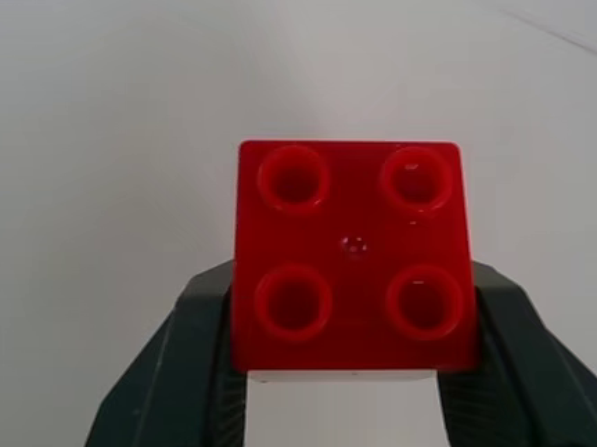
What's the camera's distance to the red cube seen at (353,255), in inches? ~2.9in
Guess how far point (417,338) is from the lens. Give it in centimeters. ~6.9cm
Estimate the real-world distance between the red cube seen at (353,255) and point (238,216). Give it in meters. ~0.017m
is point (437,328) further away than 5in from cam no
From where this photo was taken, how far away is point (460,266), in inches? ~2.9in
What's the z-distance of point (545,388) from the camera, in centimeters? ~6.1cm
